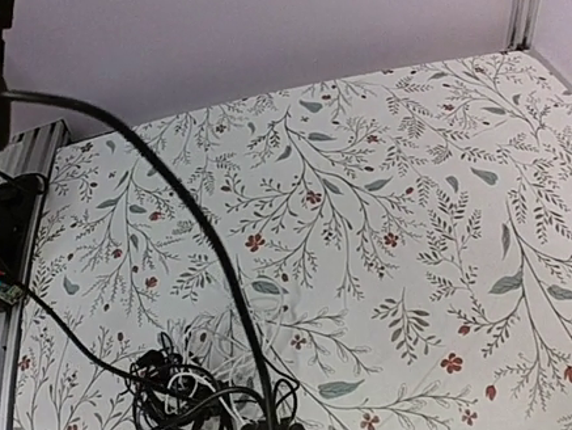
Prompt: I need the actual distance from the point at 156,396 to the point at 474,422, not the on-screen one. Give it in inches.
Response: I get 9.4 in.

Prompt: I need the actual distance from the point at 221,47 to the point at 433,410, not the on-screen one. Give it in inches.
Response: I get 19.7 in.

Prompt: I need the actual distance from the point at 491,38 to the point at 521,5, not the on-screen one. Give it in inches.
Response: I get 3.0 in.

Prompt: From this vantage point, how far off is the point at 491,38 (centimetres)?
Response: Estimated at 63.2 cm.

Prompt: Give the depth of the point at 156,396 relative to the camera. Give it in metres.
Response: Depth: 0.304 m.

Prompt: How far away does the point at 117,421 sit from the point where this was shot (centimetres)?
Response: Roughly 31.8 cm.

